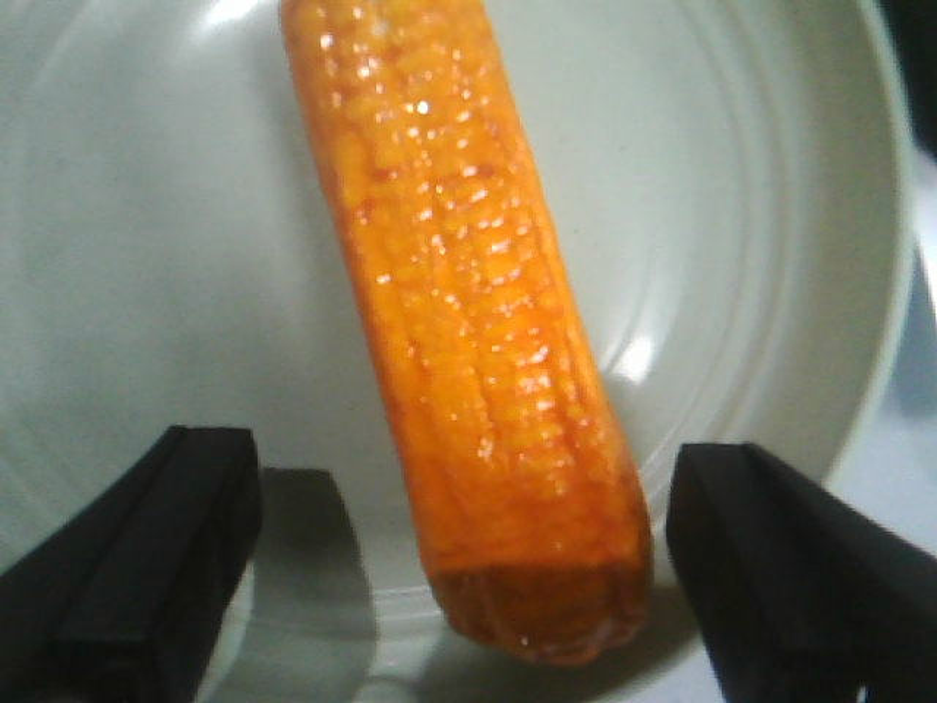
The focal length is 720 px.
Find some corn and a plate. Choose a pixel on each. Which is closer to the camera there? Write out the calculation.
Corn: pixel (529, 501), depth ≈ 10.6 cm
Plate: pixel (721, 139), depth ≈ 14.8 cm
Depths: 10.6 < 14.8
Closer to the camera: corn
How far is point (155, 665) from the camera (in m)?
0.071
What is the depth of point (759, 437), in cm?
14.1
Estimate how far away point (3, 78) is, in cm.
13.7
